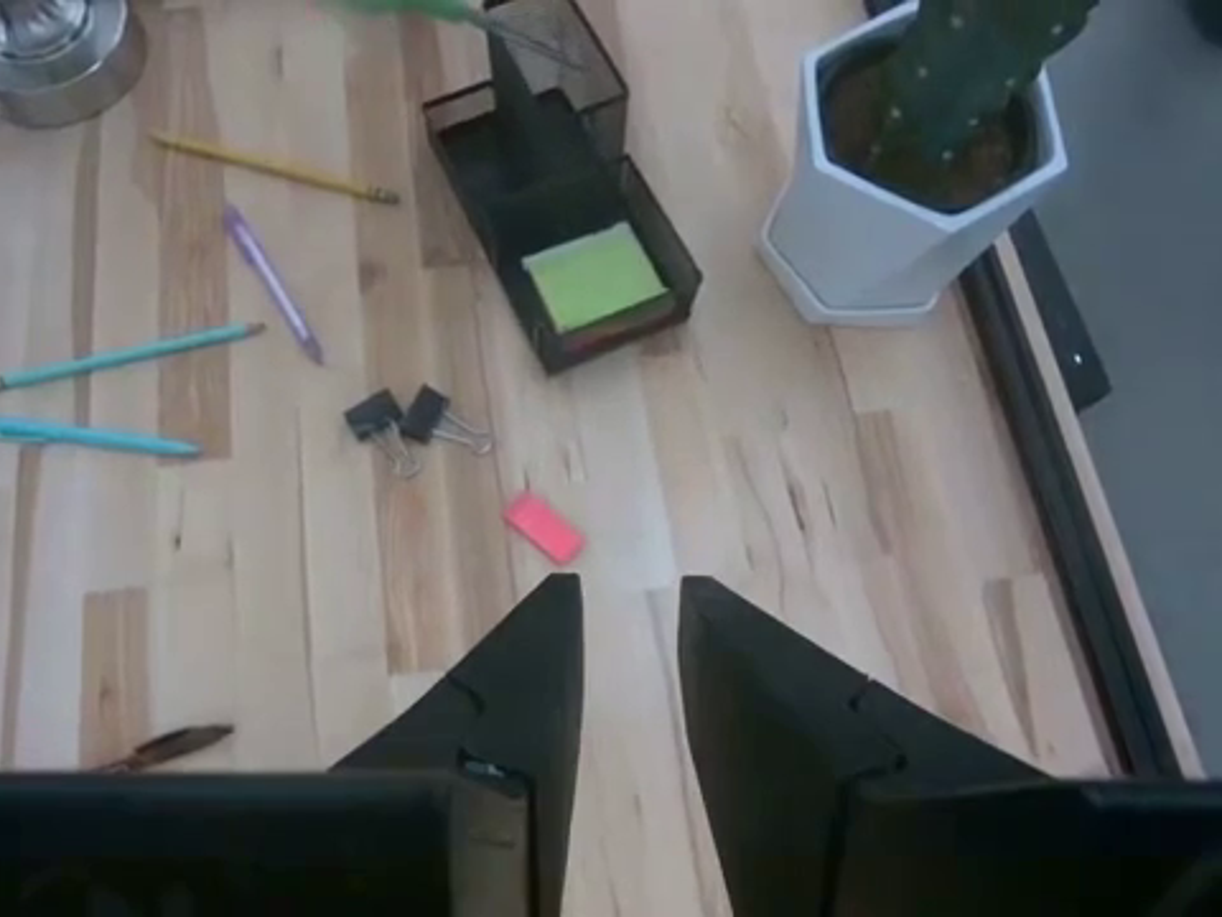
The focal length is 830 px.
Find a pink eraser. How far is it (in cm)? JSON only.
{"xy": [535, 520], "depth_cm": 50.0}
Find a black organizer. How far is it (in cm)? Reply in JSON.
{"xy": [525, 131], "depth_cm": 54.9}
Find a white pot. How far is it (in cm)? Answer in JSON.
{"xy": [864, 253], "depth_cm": 46.0}
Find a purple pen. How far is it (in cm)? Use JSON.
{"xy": [235, 225], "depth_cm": 56.6}
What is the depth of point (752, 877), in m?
0.079
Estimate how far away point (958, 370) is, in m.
0.536
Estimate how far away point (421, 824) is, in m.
0.035
